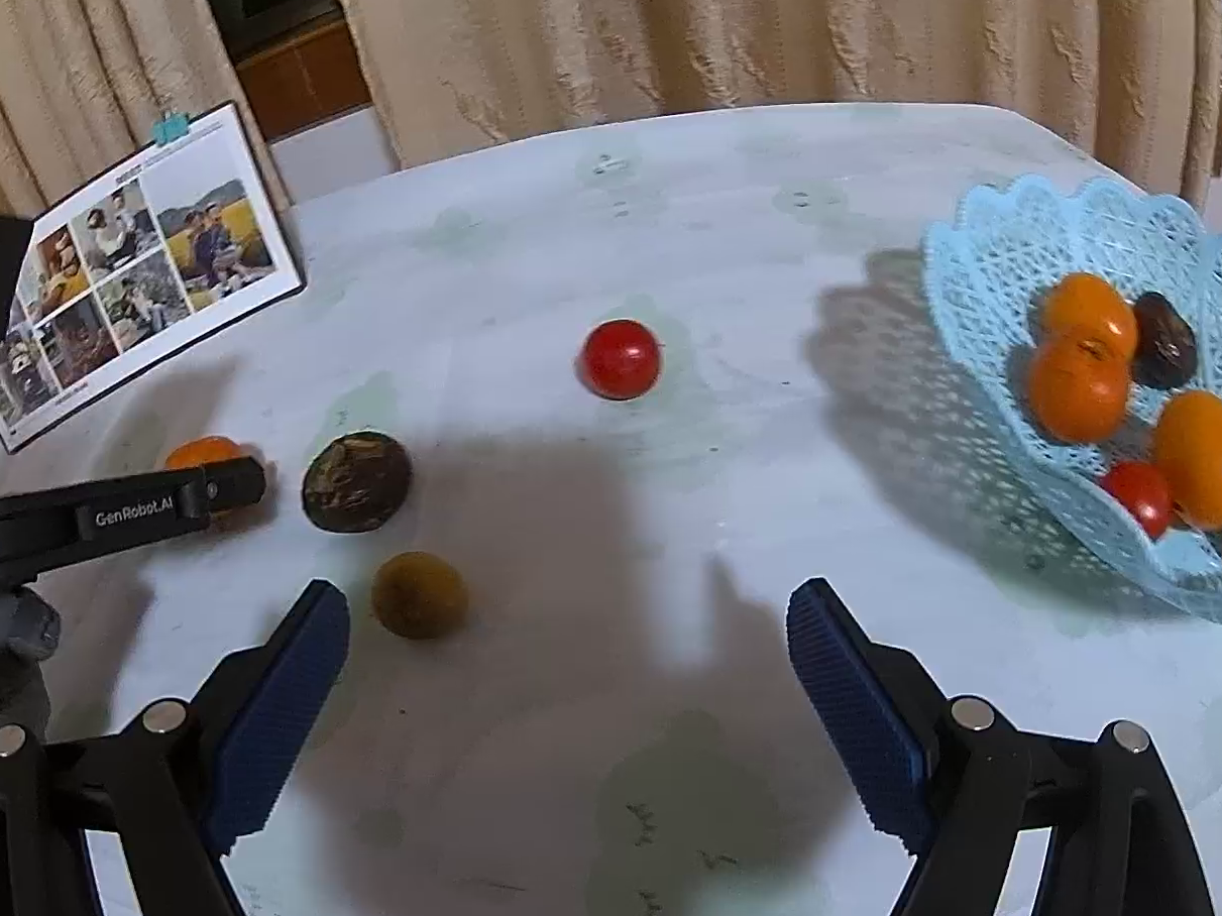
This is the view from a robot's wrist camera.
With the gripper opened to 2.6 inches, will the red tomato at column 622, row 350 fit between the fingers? yes
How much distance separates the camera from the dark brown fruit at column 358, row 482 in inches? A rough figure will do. 8 inches
